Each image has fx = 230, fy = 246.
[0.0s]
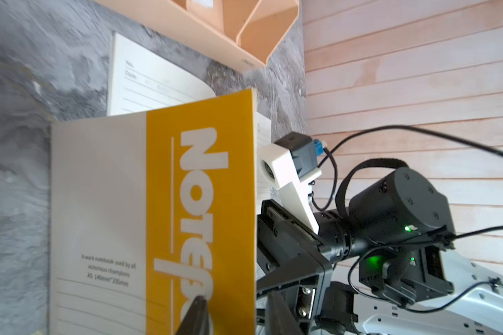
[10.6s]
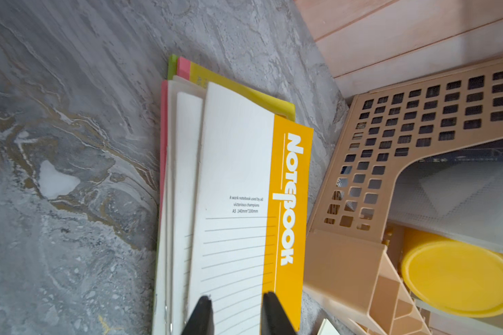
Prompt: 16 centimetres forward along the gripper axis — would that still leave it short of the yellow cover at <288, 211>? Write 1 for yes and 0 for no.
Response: 0

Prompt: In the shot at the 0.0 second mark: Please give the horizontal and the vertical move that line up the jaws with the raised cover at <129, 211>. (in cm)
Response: left by 5.3, up by 2.1

